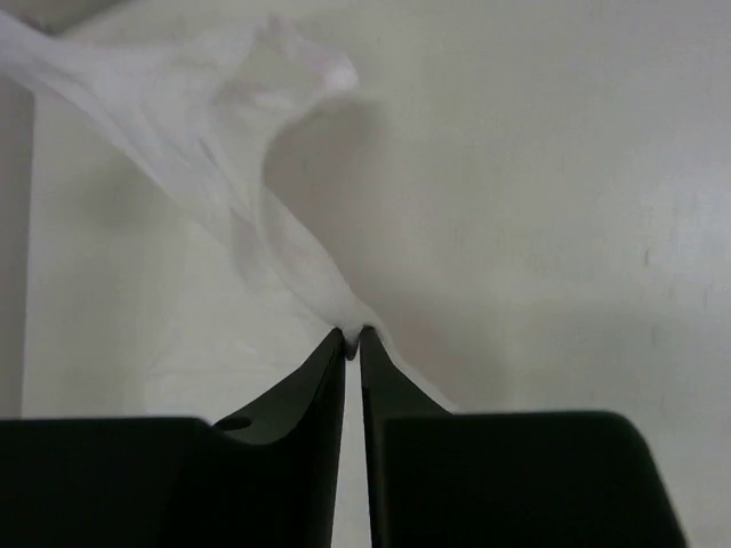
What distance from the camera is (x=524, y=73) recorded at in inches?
10.13

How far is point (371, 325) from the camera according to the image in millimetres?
308

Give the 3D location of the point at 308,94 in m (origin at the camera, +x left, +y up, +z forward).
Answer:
(0.043, 0.137, 0.333)

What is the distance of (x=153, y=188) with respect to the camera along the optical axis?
44.2 cm

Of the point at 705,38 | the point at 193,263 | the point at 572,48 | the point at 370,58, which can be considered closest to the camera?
the point at 705,38

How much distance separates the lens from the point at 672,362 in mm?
218

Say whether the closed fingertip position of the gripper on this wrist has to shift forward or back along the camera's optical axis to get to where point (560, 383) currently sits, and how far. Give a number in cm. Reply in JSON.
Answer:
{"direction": "forward", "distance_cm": 9.5}

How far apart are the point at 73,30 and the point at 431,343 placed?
22.77 inches

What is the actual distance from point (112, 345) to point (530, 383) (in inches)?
16.77

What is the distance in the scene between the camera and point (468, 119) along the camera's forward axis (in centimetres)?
27.4

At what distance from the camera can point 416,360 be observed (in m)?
0.290

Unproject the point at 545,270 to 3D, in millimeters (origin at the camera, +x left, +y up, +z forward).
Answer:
(-99, 4, 249)

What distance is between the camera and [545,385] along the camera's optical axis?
248 millimetres

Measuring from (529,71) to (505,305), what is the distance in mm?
135

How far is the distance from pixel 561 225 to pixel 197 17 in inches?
14.89

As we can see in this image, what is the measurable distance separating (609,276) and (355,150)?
182 mm

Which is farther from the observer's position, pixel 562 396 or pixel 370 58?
pixel 370 58

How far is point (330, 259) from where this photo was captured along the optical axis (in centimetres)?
32.5

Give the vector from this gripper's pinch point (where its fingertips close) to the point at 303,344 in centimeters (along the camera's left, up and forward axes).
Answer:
(4.3, -3.0, 18.9)

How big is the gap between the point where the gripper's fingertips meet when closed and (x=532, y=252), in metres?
0.147

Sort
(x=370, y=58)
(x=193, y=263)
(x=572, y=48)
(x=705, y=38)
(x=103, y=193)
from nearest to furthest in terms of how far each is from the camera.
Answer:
(x=705, y=38)
(x=572, y=48)
(x=370, y=58)
(x=193, y=263)
(x=103, y=193)

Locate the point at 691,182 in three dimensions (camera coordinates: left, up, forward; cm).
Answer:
(-15.7, 4.7, 21.5)

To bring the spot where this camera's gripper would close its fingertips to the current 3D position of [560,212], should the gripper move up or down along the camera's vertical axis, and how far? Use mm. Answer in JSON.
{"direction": "up", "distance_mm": 55}

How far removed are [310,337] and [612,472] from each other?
0.311m

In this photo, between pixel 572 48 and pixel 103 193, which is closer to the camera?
pixel 572 48

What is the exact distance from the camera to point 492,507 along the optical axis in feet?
0.097

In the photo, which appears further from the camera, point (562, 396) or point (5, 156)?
point (5, 156)
